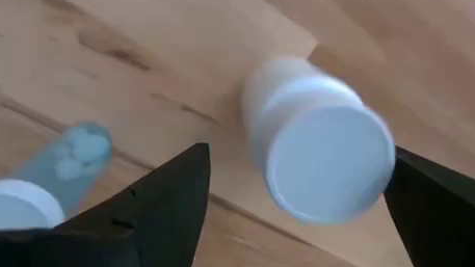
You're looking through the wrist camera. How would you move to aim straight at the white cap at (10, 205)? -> 7.9 centimetres to the left, then 0.2 centimetres down
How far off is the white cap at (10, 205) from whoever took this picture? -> 8.9 centimetres
